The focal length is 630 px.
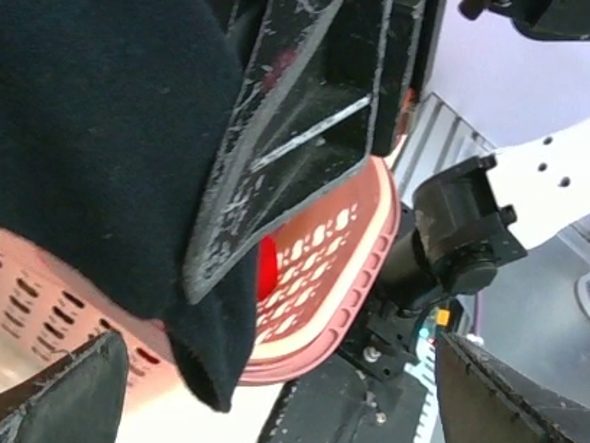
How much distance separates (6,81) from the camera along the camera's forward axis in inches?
4.35

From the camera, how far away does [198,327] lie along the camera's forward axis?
0.17 metres

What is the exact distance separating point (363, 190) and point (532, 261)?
0.43 meters

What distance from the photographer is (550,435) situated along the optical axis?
8.6cm

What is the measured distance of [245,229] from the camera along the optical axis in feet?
0.55

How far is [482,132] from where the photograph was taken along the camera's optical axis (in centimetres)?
81.2

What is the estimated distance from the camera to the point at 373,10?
0.550 ft

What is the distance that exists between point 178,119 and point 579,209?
1.241 ft

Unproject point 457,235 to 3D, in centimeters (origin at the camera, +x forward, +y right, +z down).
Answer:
(46.3, 11.9, 1.1)

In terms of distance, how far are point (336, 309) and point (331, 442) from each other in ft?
0.68

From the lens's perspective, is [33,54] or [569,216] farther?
[569,216]

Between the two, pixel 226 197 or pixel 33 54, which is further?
pixel 226 197

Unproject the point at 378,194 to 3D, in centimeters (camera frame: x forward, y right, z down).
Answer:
(36.0, 4.7, -1.5)

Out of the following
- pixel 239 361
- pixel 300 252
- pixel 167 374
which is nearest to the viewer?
pixel 239 361

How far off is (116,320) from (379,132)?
14.7 centimetres

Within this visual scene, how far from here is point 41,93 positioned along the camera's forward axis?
11.4 centimetres

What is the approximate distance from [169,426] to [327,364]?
0.478 ft

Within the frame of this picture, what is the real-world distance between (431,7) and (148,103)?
0.311ft

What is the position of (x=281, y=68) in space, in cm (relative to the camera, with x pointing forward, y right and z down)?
(15.0, -0.3, -3.6)

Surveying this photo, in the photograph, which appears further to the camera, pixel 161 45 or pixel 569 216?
pixel 569 216

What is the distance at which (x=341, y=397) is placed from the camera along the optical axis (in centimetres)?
48.8

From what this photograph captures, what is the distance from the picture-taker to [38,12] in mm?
107

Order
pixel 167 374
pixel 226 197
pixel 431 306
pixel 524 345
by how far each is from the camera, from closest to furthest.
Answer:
pixel 226 197 < pixel 167 374 < pixel 431 306 < pixel 524 345
